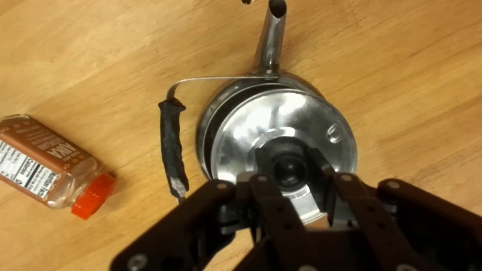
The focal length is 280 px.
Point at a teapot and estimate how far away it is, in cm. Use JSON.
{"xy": [203, 139], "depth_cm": 19.0}
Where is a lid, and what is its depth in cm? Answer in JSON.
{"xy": [259, 116], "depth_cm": 16.8}
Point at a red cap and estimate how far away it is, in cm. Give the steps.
Location: (94, 196)
Edges: (85, 189), (102, 203)
Size in pixels = √((102 − 85)² + (203 − 189)²) = 22 px
Real size ≈ 1.8 cm
Depth = focal length × real size ÷ size in pixels = 280 × 1.8 ÷ 22 = 22.9 cm
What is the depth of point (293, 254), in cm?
7.3
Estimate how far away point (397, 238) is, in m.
0.081
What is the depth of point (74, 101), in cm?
24.9
